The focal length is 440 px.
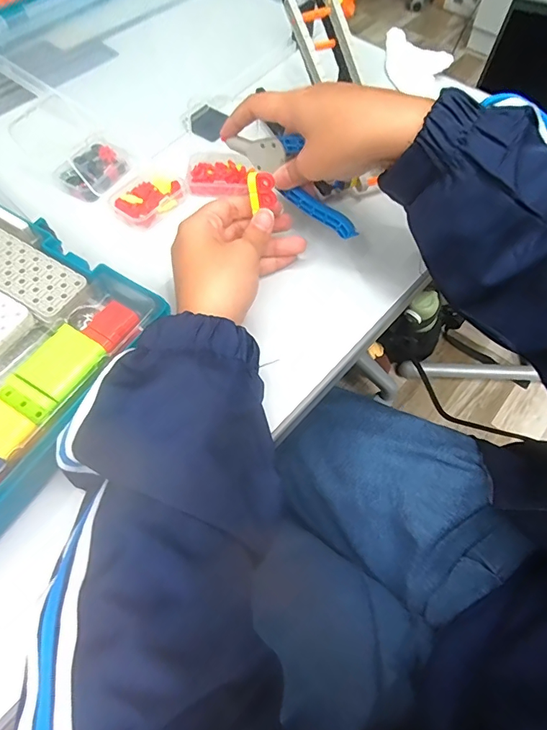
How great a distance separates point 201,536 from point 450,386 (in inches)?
35.57

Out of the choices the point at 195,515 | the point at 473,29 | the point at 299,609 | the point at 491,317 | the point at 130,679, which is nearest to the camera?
the point at 130,679

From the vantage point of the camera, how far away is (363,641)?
14.66 inches

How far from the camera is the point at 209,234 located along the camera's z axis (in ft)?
0.987

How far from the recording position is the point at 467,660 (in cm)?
30.3

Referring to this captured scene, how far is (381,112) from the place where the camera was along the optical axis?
0.857 ft

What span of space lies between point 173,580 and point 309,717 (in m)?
0.228

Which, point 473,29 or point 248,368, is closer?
point 248,368

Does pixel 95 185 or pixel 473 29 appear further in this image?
pixel 473 29

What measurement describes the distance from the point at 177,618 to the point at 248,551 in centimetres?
5.4

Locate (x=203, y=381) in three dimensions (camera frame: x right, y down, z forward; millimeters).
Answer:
(-38, 9, 240)

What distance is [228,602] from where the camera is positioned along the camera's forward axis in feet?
0.703

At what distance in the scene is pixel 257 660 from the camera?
228 mm

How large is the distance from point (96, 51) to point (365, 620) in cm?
67.2

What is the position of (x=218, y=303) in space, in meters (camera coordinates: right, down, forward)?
(-0.035, -0.039, 0.277)

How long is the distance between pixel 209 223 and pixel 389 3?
2.168m

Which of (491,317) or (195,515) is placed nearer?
(195,515)

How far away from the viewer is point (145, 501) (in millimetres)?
211

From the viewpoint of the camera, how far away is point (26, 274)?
30.0 cm

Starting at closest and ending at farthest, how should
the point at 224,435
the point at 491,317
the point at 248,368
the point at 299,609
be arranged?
the point at 224,435, the point at 248,368, the point at 491,317, the point at 299,609

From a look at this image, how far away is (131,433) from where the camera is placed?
0.220 meters

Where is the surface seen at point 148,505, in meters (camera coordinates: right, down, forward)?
(-0.060, 0.067, 0.210)

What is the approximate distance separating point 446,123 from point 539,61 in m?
0.736
